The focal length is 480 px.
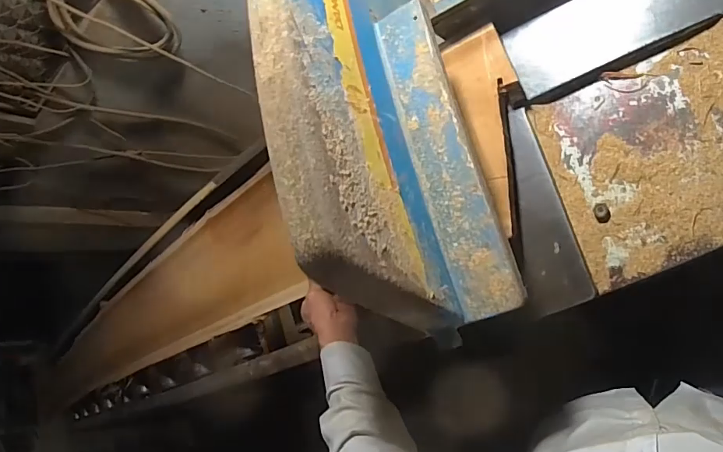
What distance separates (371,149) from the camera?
0.46 metres

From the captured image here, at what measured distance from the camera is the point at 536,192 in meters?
0.58

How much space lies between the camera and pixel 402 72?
531mm

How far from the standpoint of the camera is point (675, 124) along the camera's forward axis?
18.96 inches

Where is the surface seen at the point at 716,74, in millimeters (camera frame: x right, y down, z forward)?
(422, -189, 443)

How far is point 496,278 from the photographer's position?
1.512ft

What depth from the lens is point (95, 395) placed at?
145.1 cm

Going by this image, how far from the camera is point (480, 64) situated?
0.59 meters

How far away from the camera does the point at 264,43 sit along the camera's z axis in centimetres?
42.7

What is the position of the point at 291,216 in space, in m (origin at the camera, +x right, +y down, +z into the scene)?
(-0.058, -0.008, 0.394)

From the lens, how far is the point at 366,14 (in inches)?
21.54

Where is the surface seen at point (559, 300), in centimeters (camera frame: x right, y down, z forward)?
(24.3, 9.5, 55.5)
